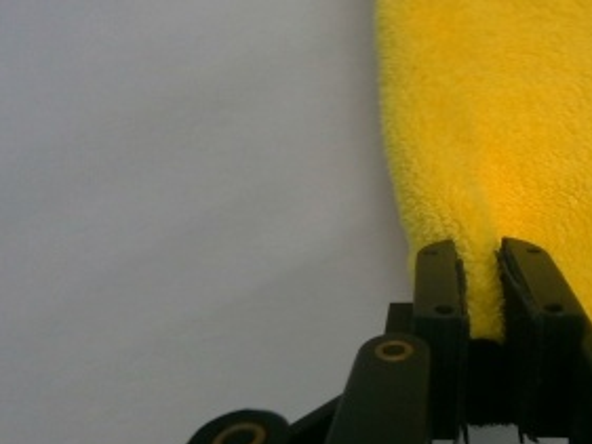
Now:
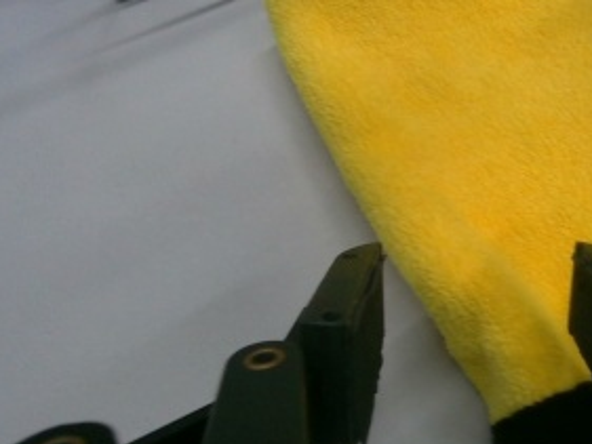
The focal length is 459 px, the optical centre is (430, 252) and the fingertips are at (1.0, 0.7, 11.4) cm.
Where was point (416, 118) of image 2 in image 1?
[483, 3]
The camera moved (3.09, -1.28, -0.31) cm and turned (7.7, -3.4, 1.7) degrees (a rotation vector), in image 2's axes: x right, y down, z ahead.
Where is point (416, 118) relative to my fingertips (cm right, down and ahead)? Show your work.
Same point in image 1: (483, 3)
Lens distortion: small
Without the rotation = (483, 3) rotated by (-7.7, 3.4, -1.7) degrees = (501, 75)
Disparity in x = 501 − 416 = 85 px
Pixels from centre = 501 − 430 = 71 px
Depth = (focal length × move right − pixels from centre × move ahead) / disparity = (459 × 3.09 − 71 × (-0.31)) / 85 = (1418.31 − (-22.01)) / 85 = 1440.32 / 85 = 16.9 cm
Right of the camera = (x − centre x) × depth / focal length = (416 − 430) × 16.9 / 459 = -0.5 cm
Down from the camera = (y − centre y) × depth / focal length = (118 − 252) × 16.9 / 459 = -4.9 cm
From the fingertips = (right, down, depth) − fingertips = (-0.5, -4.9, 16.9) − (1.0, 0.7, 11.4) = (-1.5, -5.6, 5.5) cm
Would closing now pinch that exact spot? no
